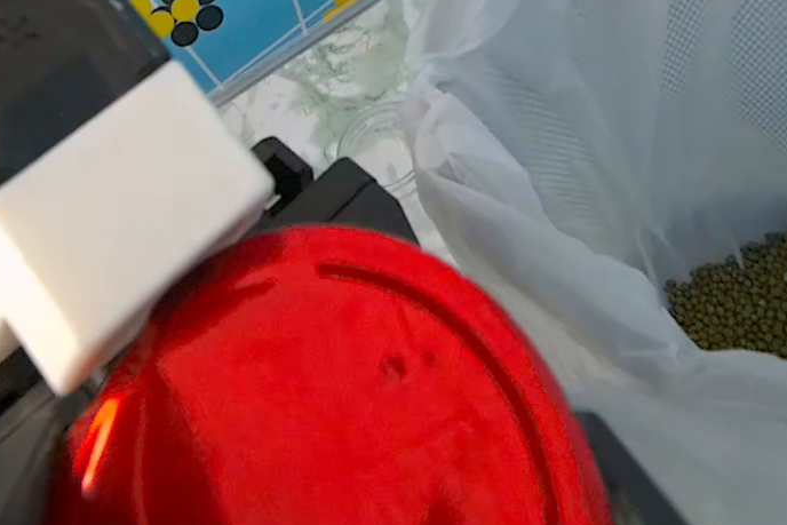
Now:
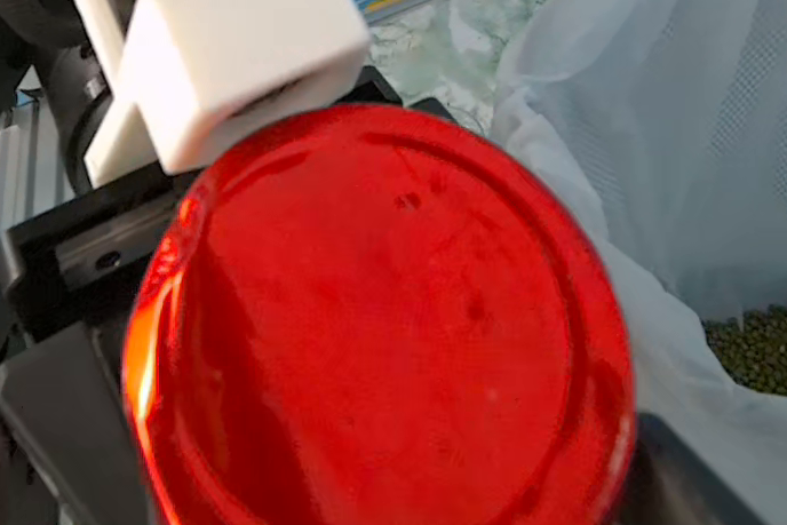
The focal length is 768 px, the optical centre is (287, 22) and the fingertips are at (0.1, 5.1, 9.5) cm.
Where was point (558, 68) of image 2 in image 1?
[467, 38]
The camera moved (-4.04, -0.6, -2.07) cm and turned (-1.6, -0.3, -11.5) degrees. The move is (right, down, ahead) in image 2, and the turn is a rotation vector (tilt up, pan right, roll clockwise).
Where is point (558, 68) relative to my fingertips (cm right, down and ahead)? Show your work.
In image 1: (467, 38)
Lens distortion: small
Corrected for the turn = (467, 38) rotated by (1.6, 0.3, 11.5) degrees = (466, 53)
Parallax in x = 466 - 558 = -92 px
Pixels from centre = 466 - 287 = 179 px
Depth = (focal length * move right - pixels from centre * move ahead) / parallax = (768 * (-4.04) - 179 * (-2.07)) / (-92) = (-3102.72 - (-370.53)) / (-92) = -2732.19 / (-92) = 29.7 cm
Right of the camera = (x - centre x) * depth / focal length = (558 - 287) * 29.7 / 768 = 10.5 cm
Down from the camera = (y - centre y) * depth / focal length = (68 - 22) * 29.7 / 768 = 1.8 cm
From the fingertips = (right, down, depth) - fingertips = (10.5, 1.8, 29.7) - (0.1, 5.1, 9.5) = (10.4, -3.3, 20.2) cm
Between the fingers? no
